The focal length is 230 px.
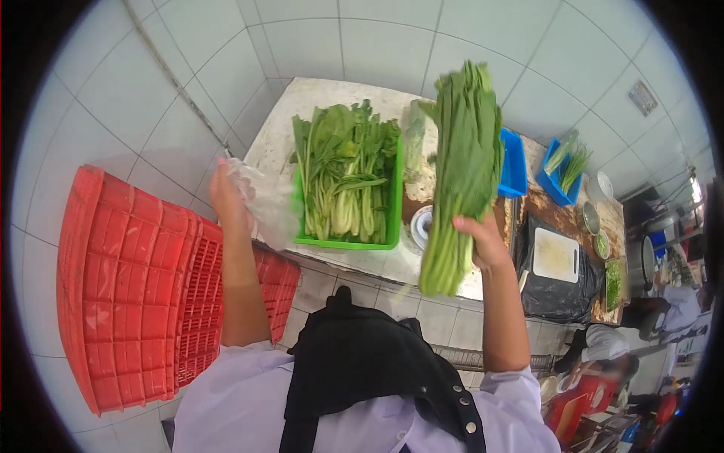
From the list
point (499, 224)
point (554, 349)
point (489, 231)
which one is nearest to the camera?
point (489, 231)

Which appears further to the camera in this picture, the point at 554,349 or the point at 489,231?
the point at 554,349

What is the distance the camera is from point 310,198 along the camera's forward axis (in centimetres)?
68.7

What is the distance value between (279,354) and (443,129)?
399 mm

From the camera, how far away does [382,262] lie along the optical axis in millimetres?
738

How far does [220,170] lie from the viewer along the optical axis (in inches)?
13.07

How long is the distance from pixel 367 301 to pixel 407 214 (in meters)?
0.987

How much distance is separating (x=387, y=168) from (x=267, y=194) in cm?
45.2

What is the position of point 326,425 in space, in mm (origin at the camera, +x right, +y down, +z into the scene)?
(-38, 177, 160)

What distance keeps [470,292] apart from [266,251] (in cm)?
85.4

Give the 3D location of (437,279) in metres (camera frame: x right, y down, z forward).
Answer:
(0.116, 0.074, 0.370)

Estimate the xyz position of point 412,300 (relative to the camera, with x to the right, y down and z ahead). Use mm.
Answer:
(318, 459, 1576)

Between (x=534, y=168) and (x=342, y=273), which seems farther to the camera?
(x=342, y=273)

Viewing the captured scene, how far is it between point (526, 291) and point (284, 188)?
0.985 m

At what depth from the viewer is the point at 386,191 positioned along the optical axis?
773 millimetres

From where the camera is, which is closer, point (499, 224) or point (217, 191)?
point (217, 191)

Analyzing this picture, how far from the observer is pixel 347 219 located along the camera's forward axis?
64.8cm

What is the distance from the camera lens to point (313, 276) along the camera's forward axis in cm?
162.8

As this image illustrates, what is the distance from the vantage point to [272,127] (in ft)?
2.785

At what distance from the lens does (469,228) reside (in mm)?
323

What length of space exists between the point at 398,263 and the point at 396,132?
415mm

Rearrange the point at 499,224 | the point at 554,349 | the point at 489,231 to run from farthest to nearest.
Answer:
the point at 554,349, the point at 499,224, the point at 489,231

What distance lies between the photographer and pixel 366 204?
2.246 ft
